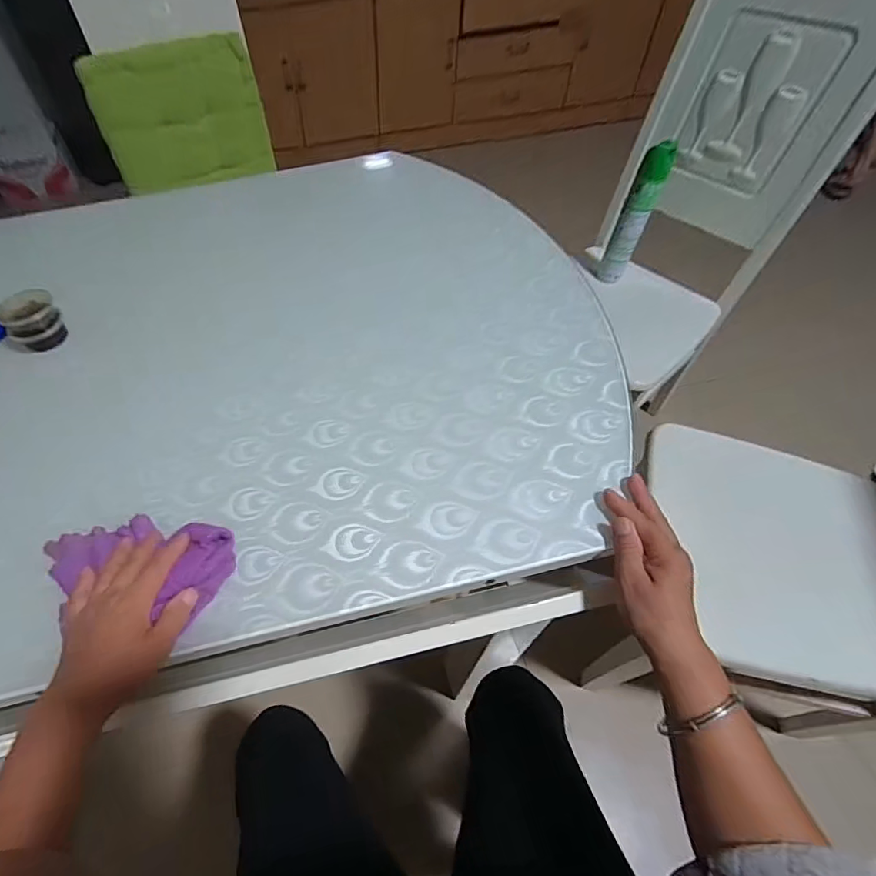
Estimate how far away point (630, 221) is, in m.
1.013
